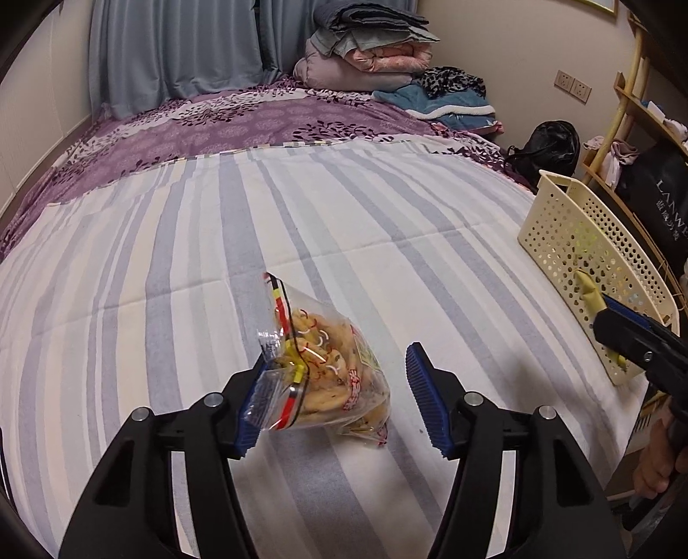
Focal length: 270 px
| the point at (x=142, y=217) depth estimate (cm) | 28.1 |
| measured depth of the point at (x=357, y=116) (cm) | 83.7 |
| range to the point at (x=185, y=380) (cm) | 15.5 |
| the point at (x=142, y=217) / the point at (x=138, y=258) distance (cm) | 10.1 |
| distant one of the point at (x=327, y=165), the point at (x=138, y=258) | point at (x=327, y=165) |
